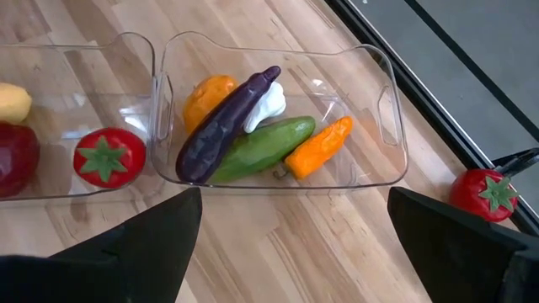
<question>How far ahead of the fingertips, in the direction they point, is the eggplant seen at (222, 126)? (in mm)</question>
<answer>Approximately 188 mm.</answer>
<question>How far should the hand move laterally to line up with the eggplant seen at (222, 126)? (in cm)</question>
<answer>Should be 6.6 cm to the left.</answer>
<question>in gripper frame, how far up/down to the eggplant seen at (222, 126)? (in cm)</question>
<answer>Move 2.0 cm down.</answer>
